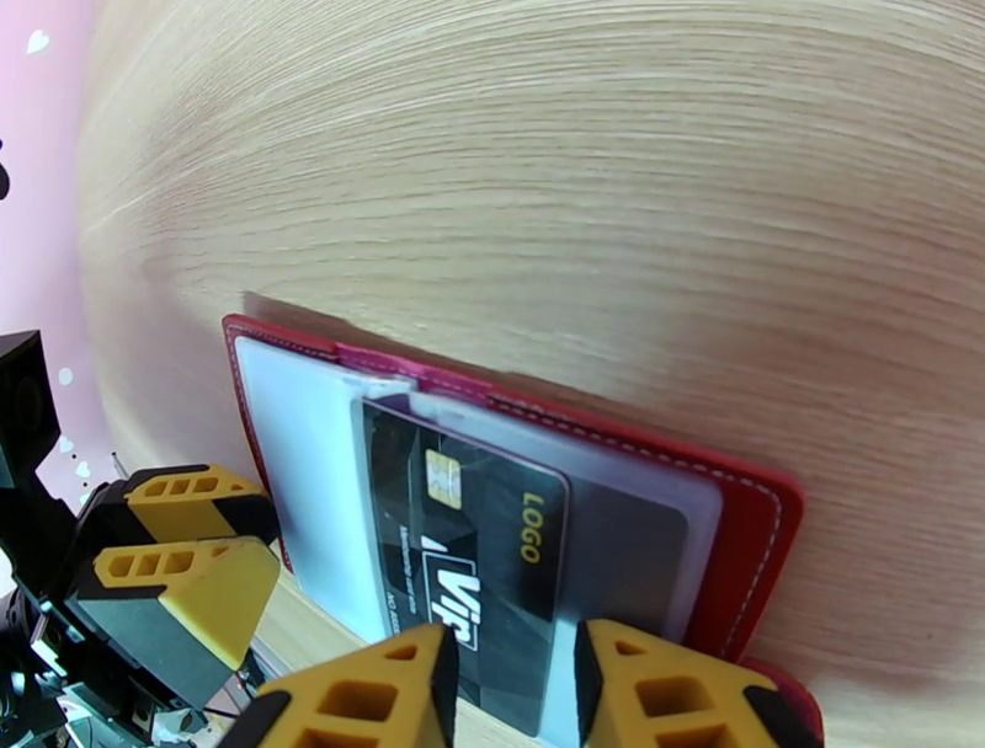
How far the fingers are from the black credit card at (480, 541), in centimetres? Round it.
2

